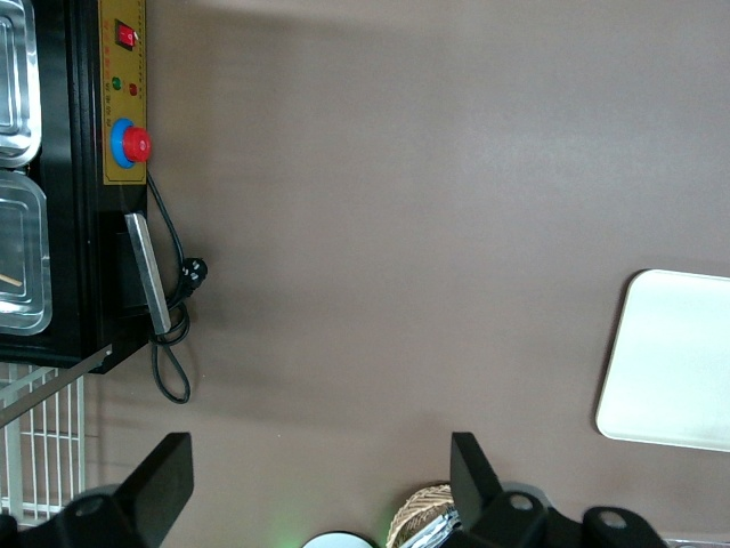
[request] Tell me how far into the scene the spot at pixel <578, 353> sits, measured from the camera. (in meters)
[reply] 0.632 meters
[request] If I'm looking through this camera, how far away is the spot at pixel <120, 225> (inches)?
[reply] 20.5 inches
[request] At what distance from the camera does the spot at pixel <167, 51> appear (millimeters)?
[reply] 560 millimeters
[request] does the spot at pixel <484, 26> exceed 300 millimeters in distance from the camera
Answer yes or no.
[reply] Yes
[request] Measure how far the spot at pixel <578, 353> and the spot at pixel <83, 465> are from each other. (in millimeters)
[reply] 771 millimeters
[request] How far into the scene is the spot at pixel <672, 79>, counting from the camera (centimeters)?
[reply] 55.5 centimeters
